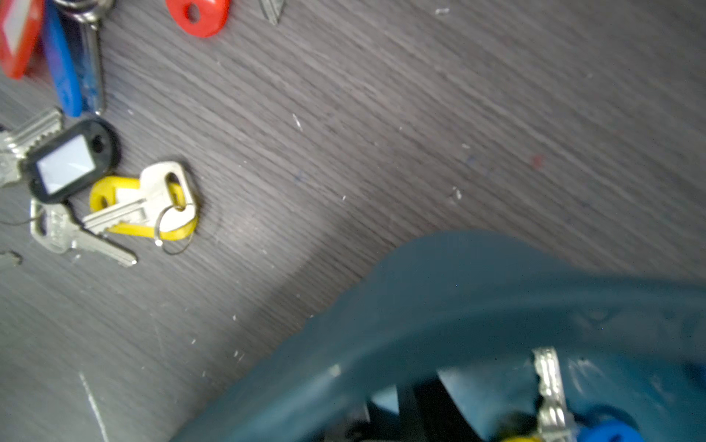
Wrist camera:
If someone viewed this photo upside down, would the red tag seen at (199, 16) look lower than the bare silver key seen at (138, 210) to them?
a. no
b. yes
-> b
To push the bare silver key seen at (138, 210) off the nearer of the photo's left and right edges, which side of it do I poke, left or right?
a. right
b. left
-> a
